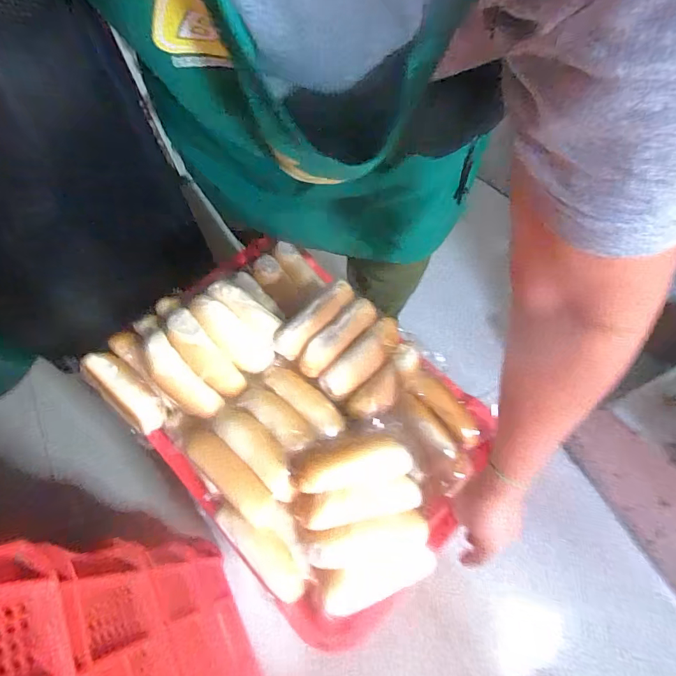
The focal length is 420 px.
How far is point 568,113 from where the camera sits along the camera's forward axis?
0.510ft

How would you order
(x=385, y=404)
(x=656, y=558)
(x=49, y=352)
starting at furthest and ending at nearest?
(x=656, y=558), (x=49, y=352), (x=385, y=404)

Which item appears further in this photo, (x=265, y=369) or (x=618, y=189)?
(x=265, y=369)

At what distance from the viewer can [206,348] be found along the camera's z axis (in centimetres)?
55.5

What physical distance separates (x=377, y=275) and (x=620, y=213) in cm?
62.5

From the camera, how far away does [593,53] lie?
13.5 cm

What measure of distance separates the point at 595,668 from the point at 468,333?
2.206 ft

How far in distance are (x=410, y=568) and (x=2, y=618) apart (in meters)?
0.363

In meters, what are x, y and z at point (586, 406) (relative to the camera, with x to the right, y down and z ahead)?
(0.172, 0.048, 0.294)

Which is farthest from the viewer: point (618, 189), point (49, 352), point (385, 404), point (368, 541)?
point (49, 352)

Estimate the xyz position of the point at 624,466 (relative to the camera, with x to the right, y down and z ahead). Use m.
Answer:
(0.527, 0.236, 0.779)

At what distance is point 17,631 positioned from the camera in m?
0.318

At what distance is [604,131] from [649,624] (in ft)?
3.229

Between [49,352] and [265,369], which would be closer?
[265,369]

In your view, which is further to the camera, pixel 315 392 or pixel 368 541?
pixel 315 392

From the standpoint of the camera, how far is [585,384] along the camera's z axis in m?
0.285

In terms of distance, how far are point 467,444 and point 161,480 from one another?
2.370 feet

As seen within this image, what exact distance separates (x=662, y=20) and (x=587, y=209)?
0.248 ft

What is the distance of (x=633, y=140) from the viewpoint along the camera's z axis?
0.491 ft

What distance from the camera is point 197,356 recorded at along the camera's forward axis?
54.8 cm

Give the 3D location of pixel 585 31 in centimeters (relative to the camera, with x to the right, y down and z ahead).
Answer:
(7.8, -9.6, 13.3)

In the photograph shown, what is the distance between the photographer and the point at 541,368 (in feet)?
0.976

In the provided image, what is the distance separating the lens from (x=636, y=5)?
0.119m
